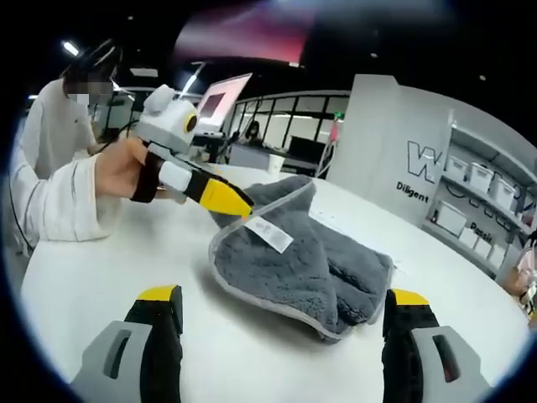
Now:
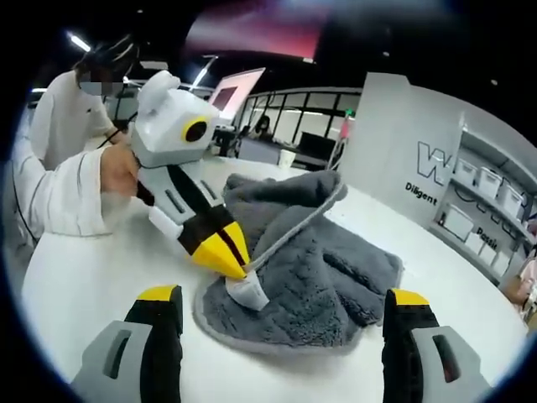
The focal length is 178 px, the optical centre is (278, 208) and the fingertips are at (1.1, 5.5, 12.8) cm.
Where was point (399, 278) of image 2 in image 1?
[390, 276]
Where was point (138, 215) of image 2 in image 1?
[132, 218]
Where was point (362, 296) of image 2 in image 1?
[351, 296]
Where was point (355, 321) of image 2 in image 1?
[344, 320]
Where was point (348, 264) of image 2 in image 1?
[336, 264]
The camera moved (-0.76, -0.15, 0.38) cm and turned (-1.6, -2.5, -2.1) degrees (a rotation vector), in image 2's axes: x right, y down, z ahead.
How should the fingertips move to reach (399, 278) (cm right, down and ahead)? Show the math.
Same point in image 1: (390, 276)
Lens distortion: too large to triangulate
Depth ≈ 20.3 cm
Right of the camera ≈ 17.9 cm
Down from the camera ≈ 10.2 cm
Offset = (right, down, depth) - fingertips = (17.9, 10.2, 20.3) - (1.1, 5.5, 12.8) = (16.8, 4.7, 7.5) cm
If I closed now, would that point be between the fingertips? no
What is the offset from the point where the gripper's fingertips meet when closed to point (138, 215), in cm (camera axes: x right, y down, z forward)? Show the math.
Same point in image 1: (132, 218)
Lens distortion: too large to triangulate
Depth ≈ 19.2 cm
Right of the camera ≈ -19.8 cm
Down from the camera ≈ 0.9 cm
Offset = (right, down, depth) - fingertips = (-19.8, 0.9, 19.2) - (1.1, 5.5, 12.8) = (-20.9, -4.6, 6.4) cm
If I closed now, would that point be between the fingertips? no
